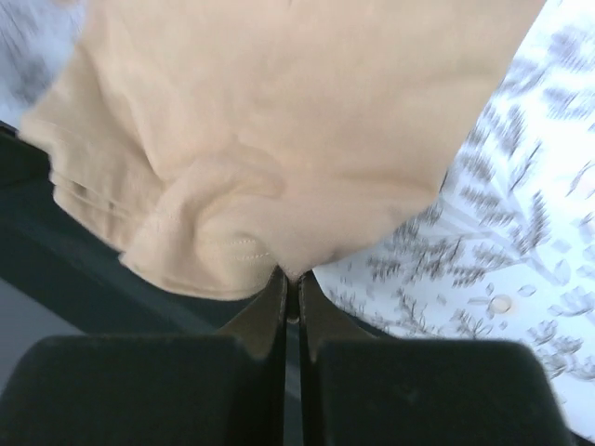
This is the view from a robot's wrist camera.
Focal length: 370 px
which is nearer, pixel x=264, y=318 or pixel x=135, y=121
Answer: Pixel x=264, y=318
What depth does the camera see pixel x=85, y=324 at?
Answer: 293 mm
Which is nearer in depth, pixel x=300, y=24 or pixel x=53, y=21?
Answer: Pixel x=300, y=24
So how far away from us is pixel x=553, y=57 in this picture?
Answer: 149 mm
